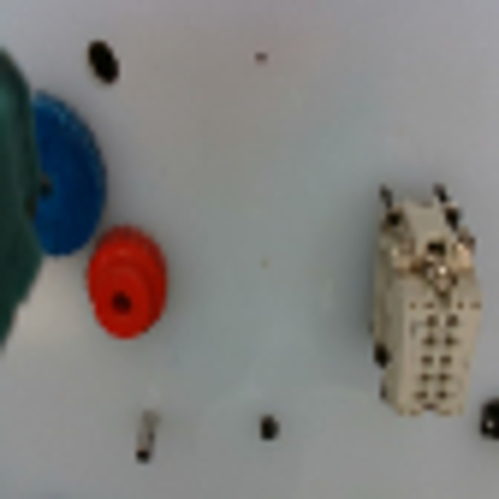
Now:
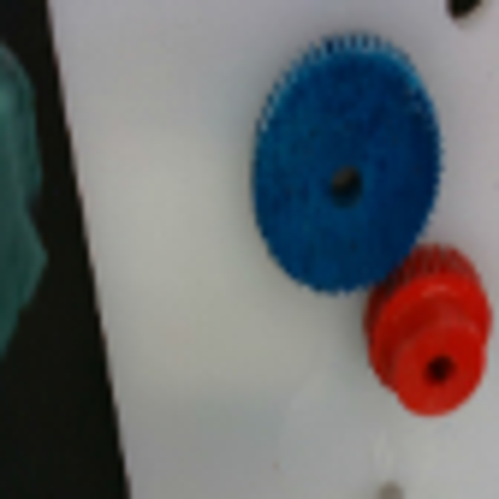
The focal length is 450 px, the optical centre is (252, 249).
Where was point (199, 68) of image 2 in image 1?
out of view
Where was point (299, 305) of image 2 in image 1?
out of view
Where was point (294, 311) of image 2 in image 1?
out of view
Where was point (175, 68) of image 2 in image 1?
out of view
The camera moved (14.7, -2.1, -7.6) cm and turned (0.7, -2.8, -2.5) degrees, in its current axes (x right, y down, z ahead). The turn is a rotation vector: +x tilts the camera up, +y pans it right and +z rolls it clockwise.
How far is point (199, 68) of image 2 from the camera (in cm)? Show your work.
Match in image 1: out of view, so can't triangulate
Depth ≈ 25.9 cm
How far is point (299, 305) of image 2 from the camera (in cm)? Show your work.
Match in image 1: out of view, so can't triangulate
Depth ≈ 31.1 cm
